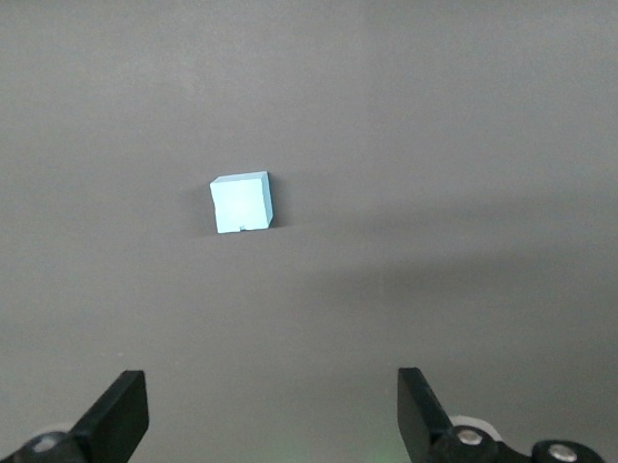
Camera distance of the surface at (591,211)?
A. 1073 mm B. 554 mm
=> B
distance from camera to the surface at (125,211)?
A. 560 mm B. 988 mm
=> A
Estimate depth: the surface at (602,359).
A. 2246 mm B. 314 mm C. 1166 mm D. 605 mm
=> D
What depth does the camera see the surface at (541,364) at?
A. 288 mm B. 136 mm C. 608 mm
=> C
